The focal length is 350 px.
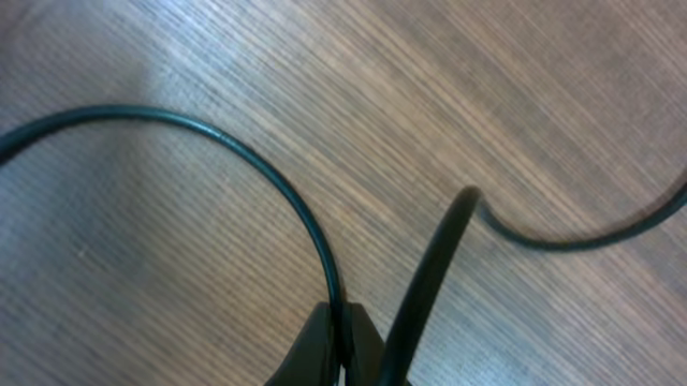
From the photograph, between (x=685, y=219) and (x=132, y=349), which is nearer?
(x=132, y=349)

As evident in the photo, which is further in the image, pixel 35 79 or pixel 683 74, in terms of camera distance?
pixel 683 74

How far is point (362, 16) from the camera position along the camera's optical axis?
0.328 feet

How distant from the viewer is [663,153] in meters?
0.11

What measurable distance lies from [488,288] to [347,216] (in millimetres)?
49

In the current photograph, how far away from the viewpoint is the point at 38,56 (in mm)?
88

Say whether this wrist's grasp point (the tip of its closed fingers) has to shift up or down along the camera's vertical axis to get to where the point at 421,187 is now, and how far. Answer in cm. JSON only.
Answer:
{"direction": "up", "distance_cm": 3.6}

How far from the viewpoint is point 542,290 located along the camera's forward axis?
108 mm

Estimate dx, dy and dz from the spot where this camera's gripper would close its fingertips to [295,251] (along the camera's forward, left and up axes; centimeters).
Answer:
(0.3, 1.2, 1.8)

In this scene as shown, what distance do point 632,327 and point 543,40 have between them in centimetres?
9.8

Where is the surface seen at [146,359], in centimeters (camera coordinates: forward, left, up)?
(9.2, 5.2, -4.5)

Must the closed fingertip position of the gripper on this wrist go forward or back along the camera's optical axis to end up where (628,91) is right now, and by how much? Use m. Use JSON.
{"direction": "forward", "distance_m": 0.018}

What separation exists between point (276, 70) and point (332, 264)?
5.6 centimetres

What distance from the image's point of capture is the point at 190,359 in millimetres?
94

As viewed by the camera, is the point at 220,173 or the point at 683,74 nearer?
the point at 220,173

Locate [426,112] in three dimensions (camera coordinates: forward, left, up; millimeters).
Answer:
(103, -26, 24)

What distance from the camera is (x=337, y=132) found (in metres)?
0.10

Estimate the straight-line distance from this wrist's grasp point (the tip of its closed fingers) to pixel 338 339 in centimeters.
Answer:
0.7

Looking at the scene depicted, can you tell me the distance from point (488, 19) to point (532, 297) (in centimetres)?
8.7

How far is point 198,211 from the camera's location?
0.308ft

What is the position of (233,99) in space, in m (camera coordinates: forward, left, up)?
(0.095, 0.029, 0.025)

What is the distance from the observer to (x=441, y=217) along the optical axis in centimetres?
10.3

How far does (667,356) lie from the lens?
115mm

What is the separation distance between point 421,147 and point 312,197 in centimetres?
3.5

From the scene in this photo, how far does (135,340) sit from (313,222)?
0.06 meters
